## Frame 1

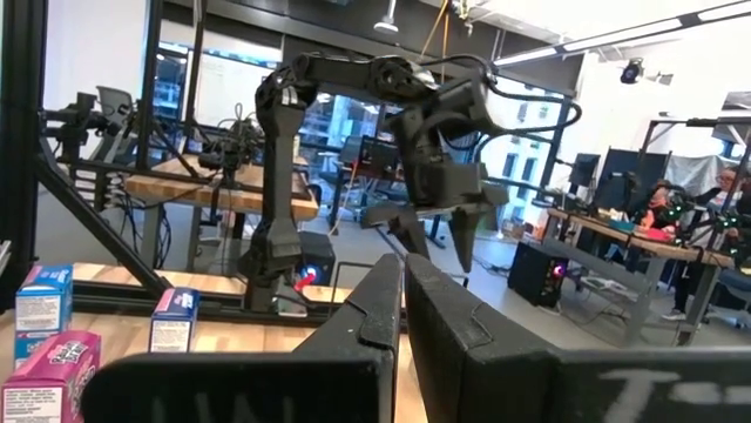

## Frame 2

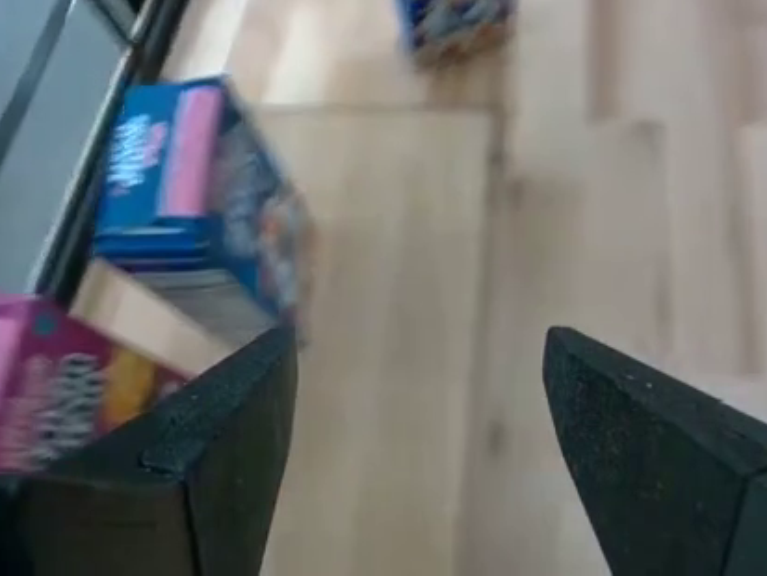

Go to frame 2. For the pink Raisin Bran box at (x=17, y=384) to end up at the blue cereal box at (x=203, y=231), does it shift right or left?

Right.

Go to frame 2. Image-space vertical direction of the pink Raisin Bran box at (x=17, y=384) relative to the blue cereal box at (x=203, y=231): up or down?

Down.

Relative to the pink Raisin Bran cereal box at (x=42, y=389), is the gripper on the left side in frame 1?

No.

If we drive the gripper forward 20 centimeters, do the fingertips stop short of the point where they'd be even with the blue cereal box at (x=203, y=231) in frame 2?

No.

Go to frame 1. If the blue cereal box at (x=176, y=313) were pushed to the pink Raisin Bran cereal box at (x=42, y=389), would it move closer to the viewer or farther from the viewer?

Closer.

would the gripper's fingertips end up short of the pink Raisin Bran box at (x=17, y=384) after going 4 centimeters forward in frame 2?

Yes.

